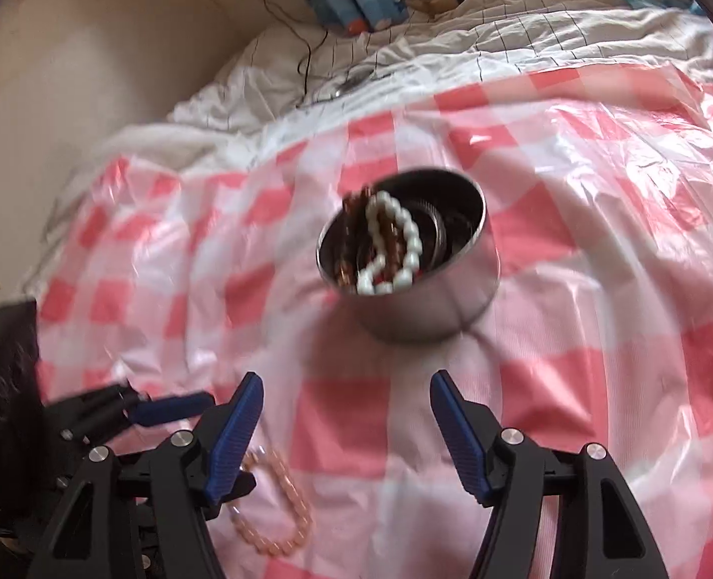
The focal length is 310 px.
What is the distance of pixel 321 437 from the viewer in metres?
0.152

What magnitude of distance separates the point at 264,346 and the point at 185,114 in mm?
565

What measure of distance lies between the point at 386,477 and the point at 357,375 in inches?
2.32

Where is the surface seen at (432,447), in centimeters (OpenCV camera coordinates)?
(3.5, 7.0, 12.2)

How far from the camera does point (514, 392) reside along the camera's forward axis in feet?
0.387

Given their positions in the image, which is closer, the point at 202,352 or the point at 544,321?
the point at 544,321

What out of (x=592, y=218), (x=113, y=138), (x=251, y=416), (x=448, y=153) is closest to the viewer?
(x=251, y=416)

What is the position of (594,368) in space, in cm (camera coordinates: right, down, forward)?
(10.4, 3.3, 10.1)

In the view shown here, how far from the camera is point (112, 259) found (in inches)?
11.42

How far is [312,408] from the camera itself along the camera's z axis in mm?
165

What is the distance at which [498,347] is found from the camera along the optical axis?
135mm

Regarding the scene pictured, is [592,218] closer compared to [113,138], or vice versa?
[592,218]

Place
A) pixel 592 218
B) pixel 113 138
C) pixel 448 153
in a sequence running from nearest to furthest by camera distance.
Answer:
pixel 592 218 < pixel 448 153 < pixel 113 138

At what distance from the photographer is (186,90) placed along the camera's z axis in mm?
696

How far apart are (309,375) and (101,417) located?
13.7cm

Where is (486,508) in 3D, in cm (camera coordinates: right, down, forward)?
(5.4, 8.8, 9.3)

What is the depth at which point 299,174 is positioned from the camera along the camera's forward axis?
31.5 cm

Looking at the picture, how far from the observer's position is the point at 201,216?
1.169 ft

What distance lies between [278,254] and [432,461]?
0.203 m

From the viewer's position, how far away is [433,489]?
109mm

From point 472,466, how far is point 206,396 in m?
0.166

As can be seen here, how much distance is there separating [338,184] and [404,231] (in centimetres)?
14.0

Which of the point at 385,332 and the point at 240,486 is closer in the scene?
the point at 240,486
